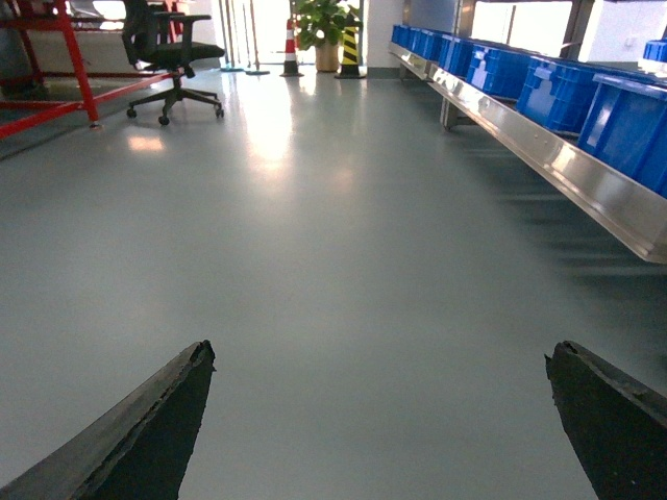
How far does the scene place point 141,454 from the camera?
2.80 inches

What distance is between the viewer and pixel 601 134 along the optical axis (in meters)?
0.90

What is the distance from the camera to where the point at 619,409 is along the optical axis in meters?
0.08

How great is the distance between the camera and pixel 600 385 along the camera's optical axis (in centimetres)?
8.2

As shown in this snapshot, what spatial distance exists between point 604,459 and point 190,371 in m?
0.09

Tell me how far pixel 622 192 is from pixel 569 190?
0.552 ft

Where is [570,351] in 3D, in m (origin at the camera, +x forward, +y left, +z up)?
(0.093, -0.052, -0.021)

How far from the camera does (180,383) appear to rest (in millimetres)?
82

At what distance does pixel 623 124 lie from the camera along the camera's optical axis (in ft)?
2.74

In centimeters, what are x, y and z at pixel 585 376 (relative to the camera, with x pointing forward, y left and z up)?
(8.6, -5.1, -2.5)

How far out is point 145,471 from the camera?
72 millimetres

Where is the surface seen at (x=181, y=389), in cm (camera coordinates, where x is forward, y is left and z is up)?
(8.3, 3.2, -2.6)

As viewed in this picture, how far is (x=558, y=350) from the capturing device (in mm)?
98

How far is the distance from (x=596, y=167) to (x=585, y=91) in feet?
1.09

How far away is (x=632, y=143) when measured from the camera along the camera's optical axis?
0.81 metres
